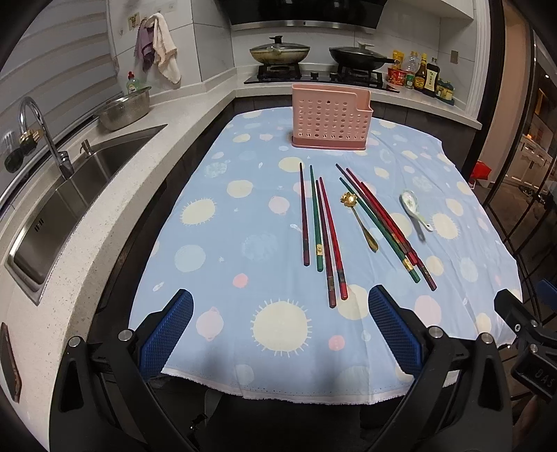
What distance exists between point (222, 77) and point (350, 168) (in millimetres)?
957

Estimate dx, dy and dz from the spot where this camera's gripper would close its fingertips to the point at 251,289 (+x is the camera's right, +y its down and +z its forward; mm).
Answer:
(-34, 44, 122)

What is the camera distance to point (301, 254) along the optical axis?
0.285 m

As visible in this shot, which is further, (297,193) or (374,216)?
(297,193)

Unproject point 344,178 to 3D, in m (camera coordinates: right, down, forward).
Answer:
(0.128, -0.092, 0.397)

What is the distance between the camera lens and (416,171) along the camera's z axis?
417 millimetres

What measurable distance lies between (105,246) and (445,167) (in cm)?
76.0

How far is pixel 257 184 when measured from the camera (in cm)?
39.0

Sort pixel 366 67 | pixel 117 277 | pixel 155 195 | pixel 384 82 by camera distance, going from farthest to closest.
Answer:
pixel 384 82, pixel 366 67, pixel 155 195, pixel 117 277

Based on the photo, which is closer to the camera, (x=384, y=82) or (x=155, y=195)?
(x=155, y=195)

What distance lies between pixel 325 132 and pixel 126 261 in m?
0.475

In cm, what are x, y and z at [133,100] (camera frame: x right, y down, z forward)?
(-55.6, -47.9, 57.1)

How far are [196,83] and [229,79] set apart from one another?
1.014 ft

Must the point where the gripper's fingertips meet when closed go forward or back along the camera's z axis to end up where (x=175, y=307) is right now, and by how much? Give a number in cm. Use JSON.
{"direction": "back", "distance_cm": 4.2}

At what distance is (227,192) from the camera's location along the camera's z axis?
1.241 feet

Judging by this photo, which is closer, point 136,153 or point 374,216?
point 374,216

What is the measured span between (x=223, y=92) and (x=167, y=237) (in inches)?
28.00

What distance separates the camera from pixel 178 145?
0.429m

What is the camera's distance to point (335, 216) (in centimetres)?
33.1

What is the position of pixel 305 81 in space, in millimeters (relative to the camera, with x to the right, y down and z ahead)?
(120, -666, 821)

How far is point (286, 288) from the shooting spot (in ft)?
0.831

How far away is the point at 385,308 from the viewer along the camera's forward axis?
8.8 cm

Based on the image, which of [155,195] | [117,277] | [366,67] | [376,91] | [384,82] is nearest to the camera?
[117,277]

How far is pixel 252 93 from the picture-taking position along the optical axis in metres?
0.780

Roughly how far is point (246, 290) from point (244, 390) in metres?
0.123

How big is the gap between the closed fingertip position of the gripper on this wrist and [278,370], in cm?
13.0

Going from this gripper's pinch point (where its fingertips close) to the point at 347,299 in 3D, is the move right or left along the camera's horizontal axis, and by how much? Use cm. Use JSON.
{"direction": "right", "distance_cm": 8.3}
